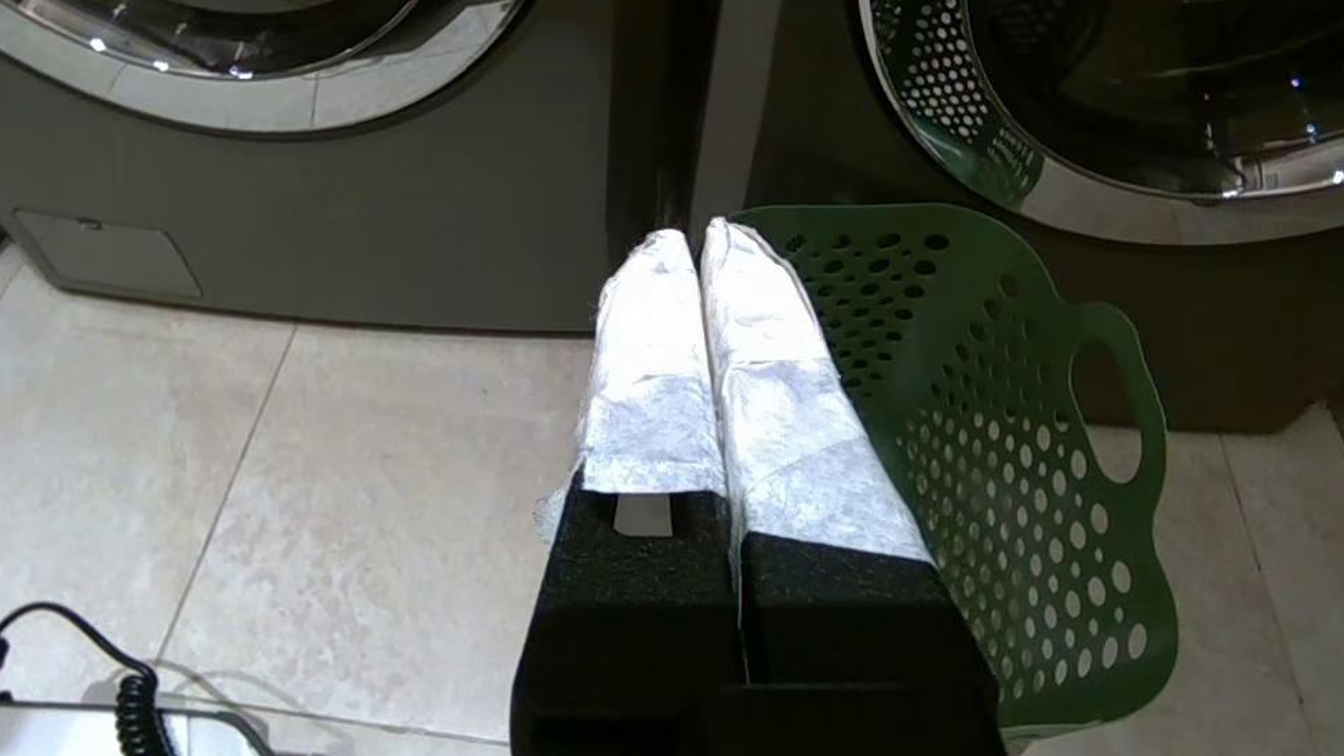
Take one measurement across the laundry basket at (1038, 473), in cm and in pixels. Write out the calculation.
Real size ≈ 38.2 cm
Opposite edges: (898, 206), (1154, 695)
Apparent size = sqrt((1154 - 898)^2 + (695 - 206)^2) = 552 px
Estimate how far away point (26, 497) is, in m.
0.894
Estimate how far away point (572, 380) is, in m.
0.994
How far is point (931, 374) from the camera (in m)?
0.851
